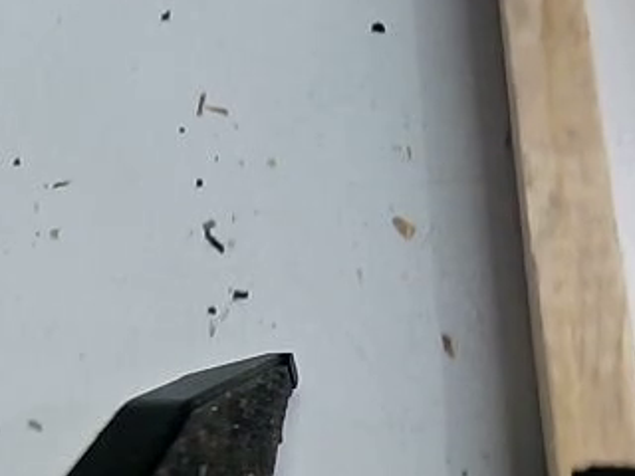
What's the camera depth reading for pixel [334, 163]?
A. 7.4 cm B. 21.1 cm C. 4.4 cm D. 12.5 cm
D.
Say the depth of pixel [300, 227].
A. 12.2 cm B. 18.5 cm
A.
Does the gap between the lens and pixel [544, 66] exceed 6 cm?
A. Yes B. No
A.
